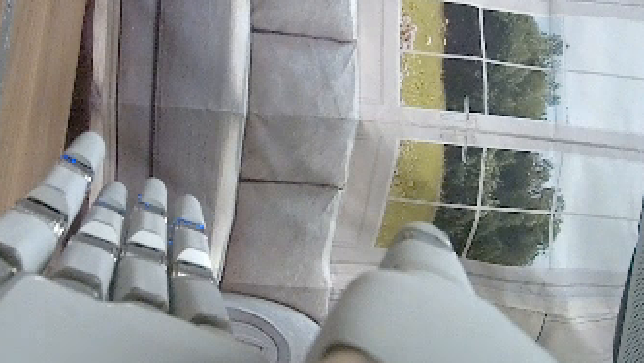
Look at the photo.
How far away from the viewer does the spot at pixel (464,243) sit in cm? 68.9 cm.
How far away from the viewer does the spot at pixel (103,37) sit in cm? 51.1 cm.
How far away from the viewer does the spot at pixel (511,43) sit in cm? 72.3 cm.
